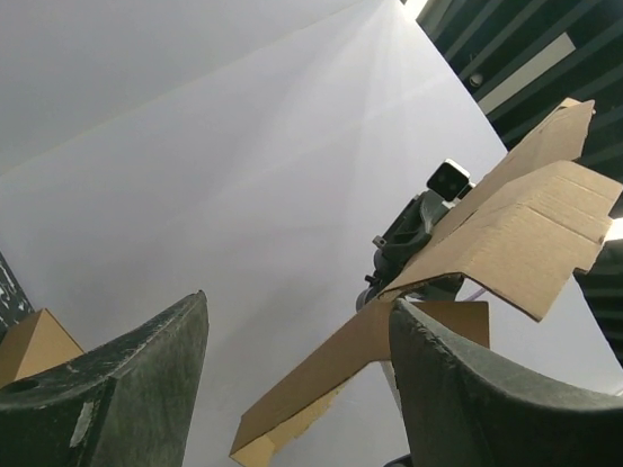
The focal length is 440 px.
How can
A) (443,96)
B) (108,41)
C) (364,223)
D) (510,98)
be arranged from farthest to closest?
(510,98), (443,96), (364,223), (108,41)

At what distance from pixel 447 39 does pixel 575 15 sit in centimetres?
80.2

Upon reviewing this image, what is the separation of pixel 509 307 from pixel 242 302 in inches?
21.92

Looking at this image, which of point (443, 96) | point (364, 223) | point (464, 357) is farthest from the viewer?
point (443, 96)

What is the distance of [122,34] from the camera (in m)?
0.698

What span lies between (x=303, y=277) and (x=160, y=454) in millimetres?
787

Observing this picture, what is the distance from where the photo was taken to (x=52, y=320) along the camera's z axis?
2.109ft

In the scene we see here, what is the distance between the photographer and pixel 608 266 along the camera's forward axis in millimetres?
2504

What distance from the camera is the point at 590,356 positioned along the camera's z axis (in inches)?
37.07

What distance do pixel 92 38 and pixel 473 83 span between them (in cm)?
245.4

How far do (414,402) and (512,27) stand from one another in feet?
8.518

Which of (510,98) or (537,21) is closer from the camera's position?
(537,21)

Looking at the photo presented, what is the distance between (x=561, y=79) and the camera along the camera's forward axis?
2184 millimetres

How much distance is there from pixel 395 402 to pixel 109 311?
59.2 cm

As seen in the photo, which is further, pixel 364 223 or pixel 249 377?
pixel 364 223

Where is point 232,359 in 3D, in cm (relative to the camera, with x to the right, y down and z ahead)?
(-15.3, 24.5, 84.6)

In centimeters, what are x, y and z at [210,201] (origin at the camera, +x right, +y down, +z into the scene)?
(-20.4, -6.3, 88.6)

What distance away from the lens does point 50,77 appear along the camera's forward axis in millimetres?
689

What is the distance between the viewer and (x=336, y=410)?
86.9cm

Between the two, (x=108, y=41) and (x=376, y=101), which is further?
(x=376, y=101)

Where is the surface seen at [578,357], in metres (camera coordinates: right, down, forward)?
(0.569, 0.264, 0.936)

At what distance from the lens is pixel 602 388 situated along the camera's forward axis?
932 mm

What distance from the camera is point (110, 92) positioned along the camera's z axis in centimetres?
81.1
